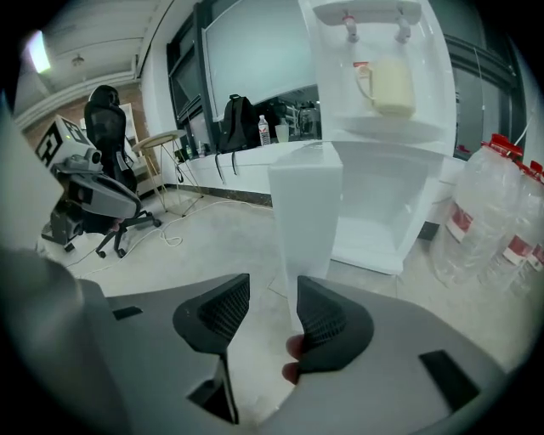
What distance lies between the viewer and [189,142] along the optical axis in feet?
5.332

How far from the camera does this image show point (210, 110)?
108.7 centimetres

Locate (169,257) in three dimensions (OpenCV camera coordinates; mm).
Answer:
(-547, 236, 553)

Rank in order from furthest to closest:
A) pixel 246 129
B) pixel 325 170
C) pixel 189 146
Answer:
pixel 189 146 > pixel 246 129 > pixel 325 170

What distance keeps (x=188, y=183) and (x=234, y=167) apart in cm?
108.4

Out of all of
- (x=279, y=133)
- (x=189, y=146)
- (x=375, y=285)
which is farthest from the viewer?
(x=189, y=146)

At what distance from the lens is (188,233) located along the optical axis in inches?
28.82

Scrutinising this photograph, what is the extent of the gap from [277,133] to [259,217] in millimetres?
512

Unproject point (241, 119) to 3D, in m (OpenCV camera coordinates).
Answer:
(-0.227, -0.684, 0.801)

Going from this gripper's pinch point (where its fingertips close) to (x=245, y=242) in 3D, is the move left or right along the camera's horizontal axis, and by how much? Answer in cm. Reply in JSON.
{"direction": "left", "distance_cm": 12.7}

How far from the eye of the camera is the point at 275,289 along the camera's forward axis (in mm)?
382

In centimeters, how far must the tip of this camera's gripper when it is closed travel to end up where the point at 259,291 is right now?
34.3

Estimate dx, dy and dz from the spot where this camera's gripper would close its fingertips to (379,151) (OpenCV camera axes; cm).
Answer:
(23.1, -18.3, 10.3)

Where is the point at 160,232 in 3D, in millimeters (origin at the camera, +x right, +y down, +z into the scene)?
(-850, 144, 782)

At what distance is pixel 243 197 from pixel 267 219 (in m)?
0.345

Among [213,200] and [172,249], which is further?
[213,200]

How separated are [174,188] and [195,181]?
1190 millimetres

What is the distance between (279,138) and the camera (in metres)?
0.688

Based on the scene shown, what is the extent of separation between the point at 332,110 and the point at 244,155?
2.172 feet

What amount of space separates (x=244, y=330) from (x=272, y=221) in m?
0.531

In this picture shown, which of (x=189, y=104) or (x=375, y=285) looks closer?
(x=375, y=285)

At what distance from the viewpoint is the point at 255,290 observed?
15.23 inches

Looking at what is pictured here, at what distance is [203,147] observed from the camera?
1.446 m

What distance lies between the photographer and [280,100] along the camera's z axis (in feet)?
2.722

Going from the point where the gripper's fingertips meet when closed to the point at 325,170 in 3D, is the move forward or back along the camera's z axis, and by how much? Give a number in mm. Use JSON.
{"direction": "back", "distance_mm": 39}

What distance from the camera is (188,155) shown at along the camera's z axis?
163.5cm

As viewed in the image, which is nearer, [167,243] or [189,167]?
[167,243]
